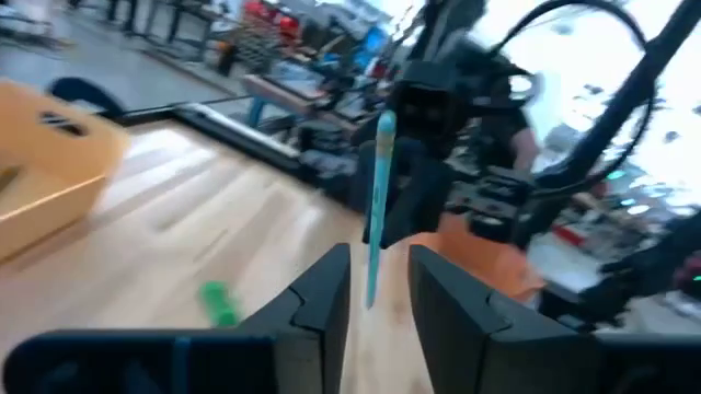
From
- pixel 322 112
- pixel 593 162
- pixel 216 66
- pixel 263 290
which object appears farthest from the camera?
pixel 216 66

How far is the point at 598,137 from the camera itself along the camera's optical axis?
24.37 inches

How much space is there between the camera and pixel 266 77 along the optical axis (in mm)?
1792

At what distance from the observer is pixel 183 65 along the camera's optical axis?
187.48 inches

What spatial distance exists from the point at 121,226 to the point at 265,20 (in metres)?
4.89

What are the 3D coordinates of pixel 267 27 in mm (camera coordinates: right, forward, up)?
(-1098, 4552, 2224)

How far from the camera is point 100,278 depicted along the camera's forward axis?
0.27 m

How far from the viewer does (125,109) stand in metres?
0.52

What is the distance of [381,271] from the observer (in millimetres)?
497

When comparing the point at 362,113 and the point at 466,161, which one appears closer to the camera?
the point at 466,161

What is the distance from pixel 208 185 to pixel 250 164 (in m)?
0.15

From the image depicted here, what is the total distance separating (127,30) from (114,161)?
18.650 feet

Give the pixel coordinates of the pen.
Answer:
(377, 197)

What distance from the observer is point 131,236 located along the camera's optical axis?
331mm

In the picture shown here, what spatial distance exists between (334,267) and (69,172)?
0.37 m

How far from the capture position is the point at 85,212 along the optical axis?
319 millimetres

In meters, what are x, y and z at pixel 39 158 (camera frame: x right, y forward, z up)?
(-0.300, 0.336, 0.040)

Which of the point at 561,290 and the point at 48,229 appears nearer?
the point at 48,229
